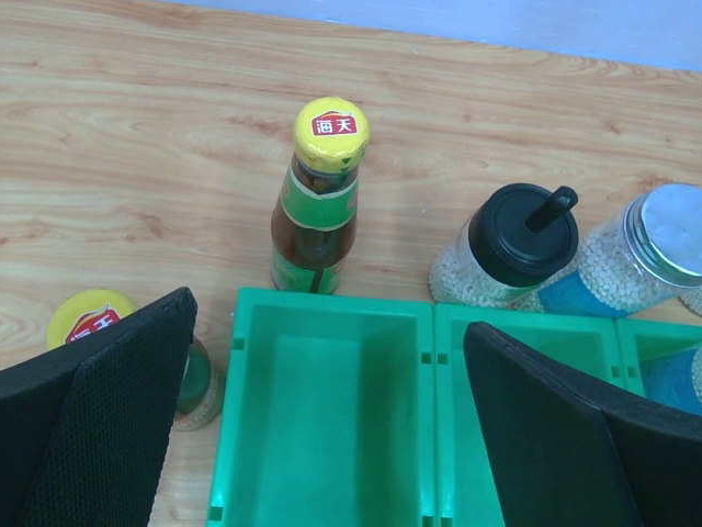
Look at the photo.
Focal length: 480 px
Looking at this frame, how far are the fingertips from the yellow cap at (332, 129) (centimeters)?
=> Around 9.2cm
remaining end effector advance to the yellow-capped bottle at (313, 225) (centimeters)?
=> Around 9.5cm
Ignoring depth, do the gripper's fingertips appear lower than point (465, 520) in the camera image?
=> No
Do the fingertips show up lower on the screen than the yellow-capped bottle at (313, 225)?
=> Yes
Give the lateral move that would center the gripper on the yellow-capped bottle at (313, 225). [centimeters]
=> 1.0cm left
